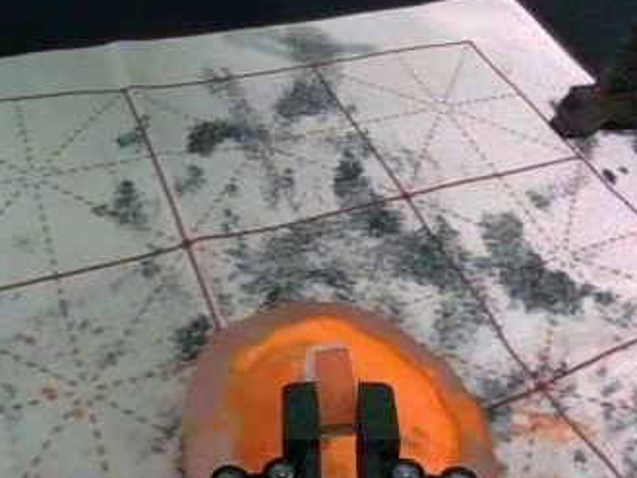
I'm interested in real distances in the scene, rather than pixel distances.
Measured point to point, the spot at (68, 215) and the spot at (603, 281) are 0.22 metres apart.
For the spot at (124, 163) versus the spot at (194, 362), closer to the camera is the spot at (194, 362).
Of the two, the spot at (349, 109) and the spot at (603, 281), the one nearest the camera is the spot at (603, 281).
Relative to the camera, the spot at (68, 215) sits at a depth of 0.30 metres.
